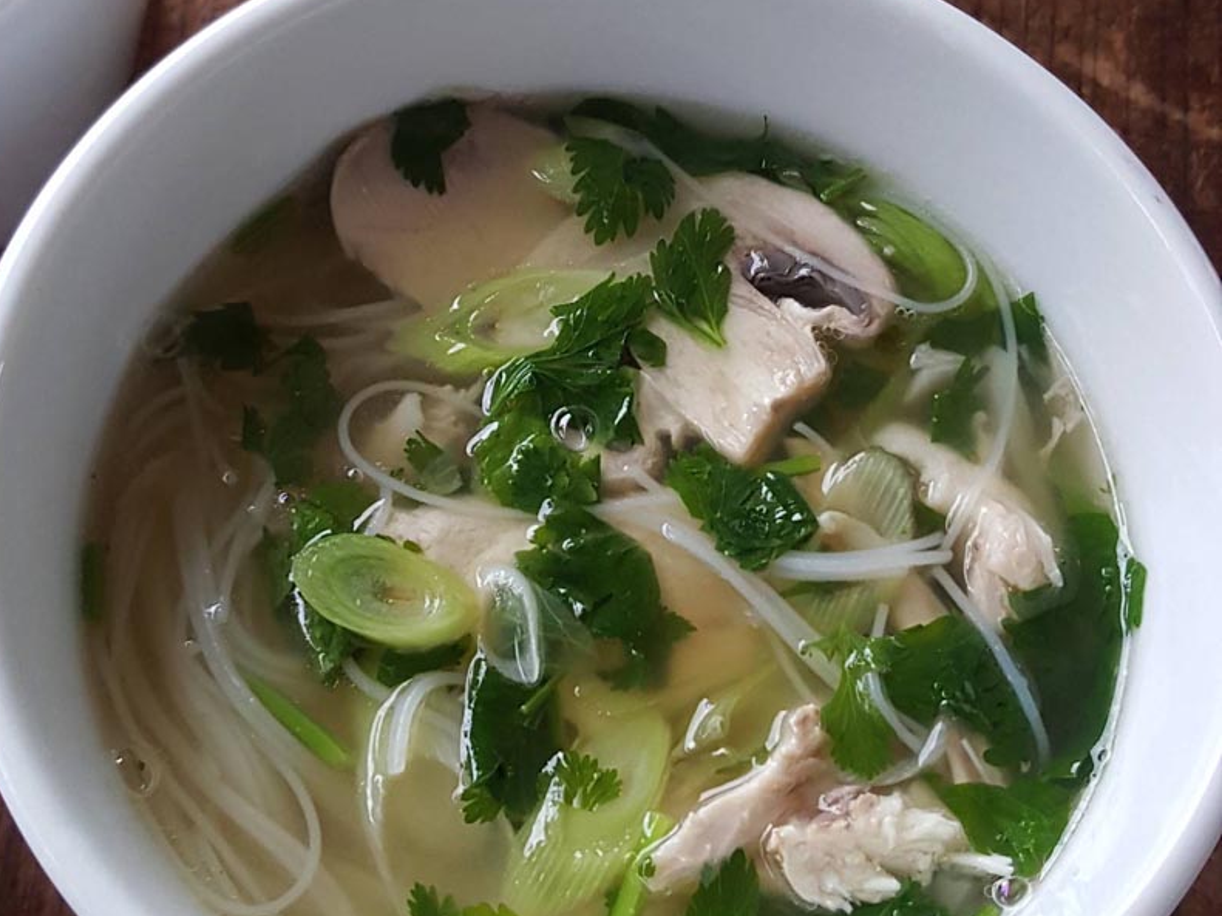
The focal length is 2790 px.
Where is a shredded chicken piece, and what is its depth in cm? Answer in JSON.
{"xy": [861, 847], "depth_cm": 29.4}
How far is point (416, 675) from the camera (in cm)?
30.4
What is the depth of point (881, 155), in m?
0.31
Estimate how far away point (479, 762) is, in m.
0.30
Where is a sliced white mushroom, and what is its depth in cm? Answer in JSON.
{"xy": [450, 217], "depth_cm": 32.1}
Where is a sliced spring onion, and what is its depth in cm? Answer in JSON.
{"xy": [493, 320], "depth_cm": 32.0}
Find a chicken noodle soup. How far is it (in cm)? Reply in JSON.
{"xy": [601, 589], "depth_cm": 30.5}
